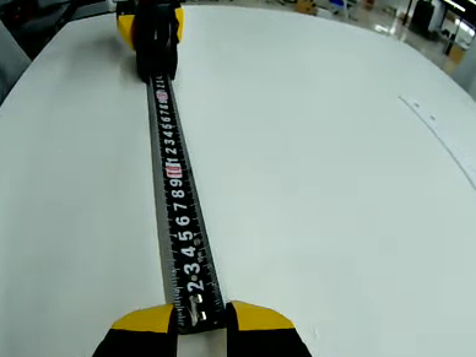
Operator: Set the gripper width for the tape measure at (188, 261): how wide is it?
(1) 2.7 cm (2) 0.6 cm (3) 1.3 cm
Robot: 1
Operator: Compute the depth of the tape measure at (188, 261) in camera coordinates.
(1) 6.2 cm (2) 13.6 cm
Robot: 2
